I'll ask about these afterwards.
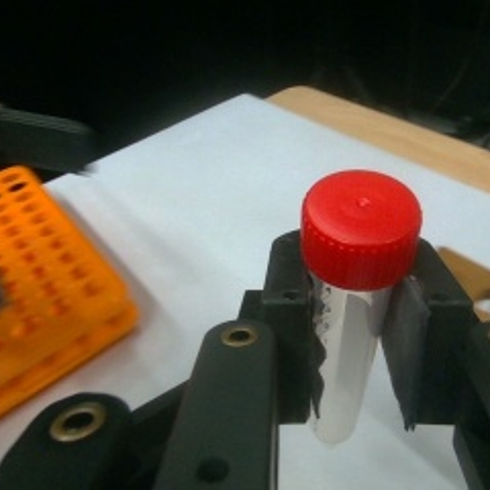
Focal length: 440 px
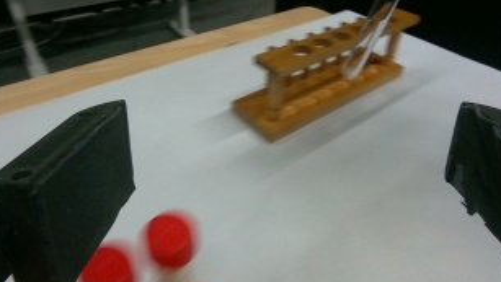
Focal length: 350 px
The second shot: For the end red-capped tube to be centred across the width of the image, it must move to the right.
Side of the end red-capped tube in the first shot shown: right.
